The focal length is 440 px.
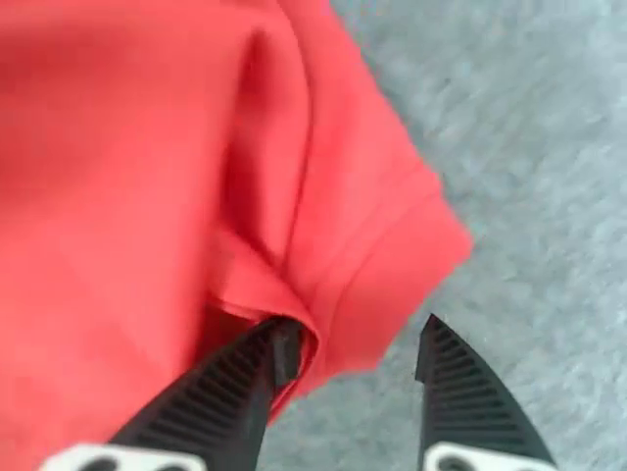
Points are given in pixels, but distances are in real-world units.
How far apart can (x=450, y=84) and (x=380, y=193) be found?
0.048 m

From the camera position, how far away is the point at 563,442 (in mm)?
200

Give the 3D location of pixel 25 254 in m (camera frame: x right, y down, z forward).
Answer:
(-0.079, 0.005, 0.118)

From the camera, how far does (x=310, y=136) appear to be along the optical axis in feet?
0.405

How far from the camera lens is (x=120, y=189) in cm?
11.7

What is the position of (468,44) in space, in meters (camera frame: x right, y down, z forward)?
(0.047, -0.062, 0.143)

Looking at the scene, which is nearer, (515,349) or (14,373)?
(14,373)

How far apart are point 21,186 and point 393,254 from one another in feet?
0.335

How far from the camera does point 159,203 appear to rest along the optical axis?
0.118 m

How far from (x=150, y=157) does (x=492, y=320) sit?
137mm

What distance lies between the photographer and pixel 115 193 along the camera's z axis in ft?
0.385

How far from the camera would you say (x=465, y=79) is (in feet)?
0.480

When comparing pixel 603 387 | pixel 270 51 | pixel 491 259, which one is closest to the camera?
pixel 270 51

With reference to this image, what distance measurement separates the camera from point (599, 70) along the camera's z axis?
6.16 inches

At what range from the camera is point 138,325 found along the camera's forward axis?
0.403 ft

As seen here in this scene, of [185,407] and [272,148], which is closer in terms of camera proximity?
[185,407]

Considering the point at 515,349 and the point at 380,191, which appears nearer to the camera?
the point at 380,191

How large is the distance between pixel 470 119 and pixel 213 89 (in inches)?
3.40

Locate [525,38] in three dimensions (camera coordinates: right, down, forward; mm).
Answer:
(67, -65, 147)

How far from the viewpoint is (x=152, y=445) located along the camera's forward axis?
7.6 centimetres

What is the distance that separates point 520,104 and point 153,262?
13.0cm

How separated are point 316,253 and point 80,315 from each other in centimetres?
6.7

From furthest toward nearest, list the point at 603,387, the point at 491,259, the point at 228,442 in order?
the point at 603,387, the point at 491,259, the point at 228,442
